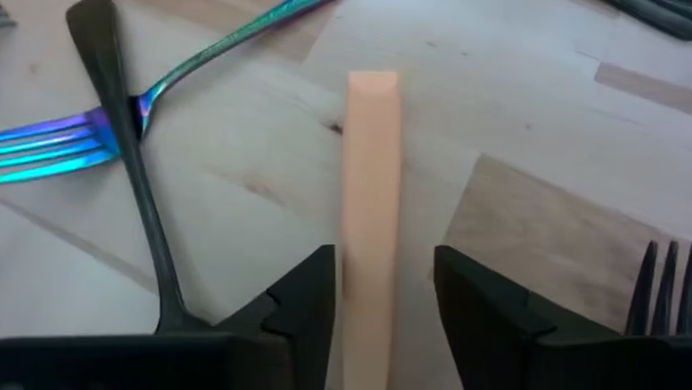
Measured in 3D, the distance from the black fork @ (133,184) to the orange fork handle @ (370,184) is 0.083 m.
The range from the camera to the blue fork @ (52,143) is 0.135 m.
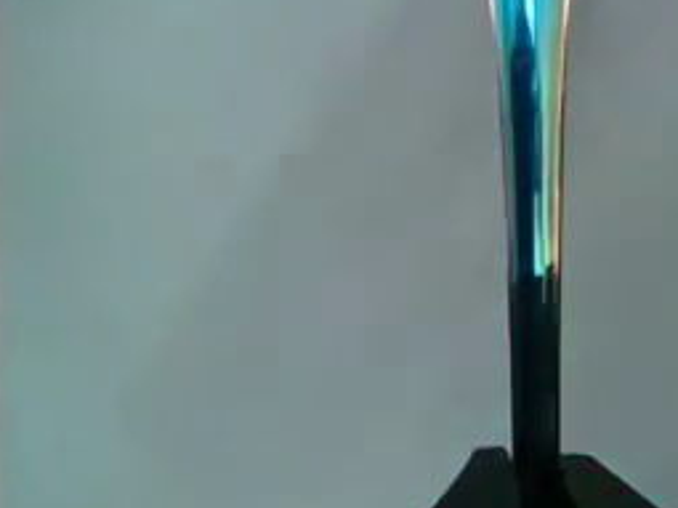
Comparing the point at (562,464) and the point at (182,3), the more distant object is the point at (182,3).
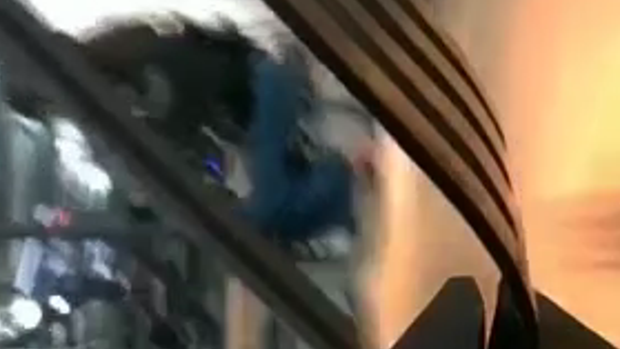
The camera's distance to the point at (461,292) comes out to 0.098 m.
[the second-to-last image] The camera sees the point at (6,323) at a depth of 0.177 m.
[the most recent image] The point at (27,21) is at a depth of 0.297 m.
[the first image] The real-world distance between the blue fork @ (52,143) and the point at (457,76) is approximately 0.150 m.
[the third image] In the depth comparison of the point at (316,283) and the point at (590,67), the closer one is the point at (590,67).
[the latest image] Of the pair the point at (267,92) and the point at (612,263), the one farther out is the point at (267,92).
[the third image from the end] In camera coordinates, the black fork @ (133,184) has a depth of 0.128 m.
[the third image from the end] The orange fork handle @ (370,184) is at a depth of 0.120 m.
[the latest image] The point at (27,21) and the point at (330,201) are 2.003 m apart.
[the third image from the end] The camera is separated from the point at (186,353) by 0.035 m.
